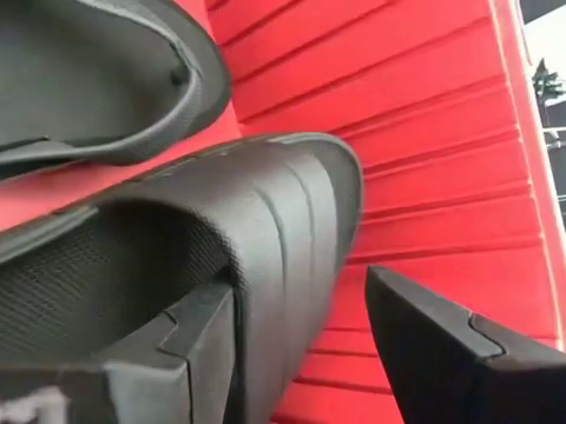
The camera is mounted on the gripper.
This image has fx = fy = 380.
Let me know the depth of the point at (525, 305). ~8.4 inches
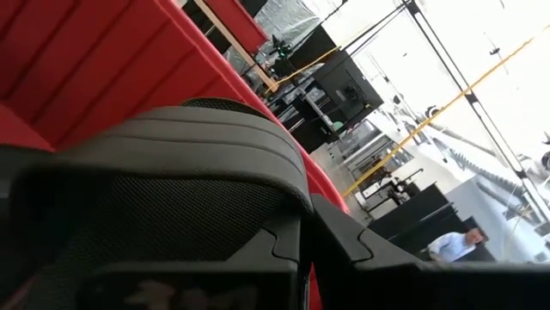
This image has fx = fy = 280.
Let me know the depth of the point at (279, 57). ~104.7 inches
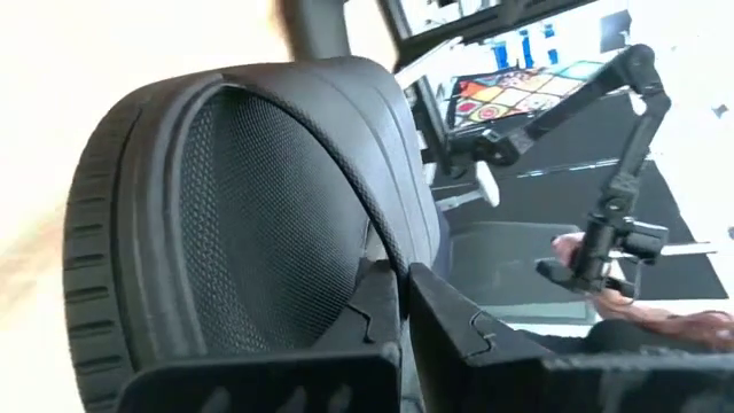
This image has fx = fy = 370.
Let me know the depth of the point at (54, 154). ~6.7 inches
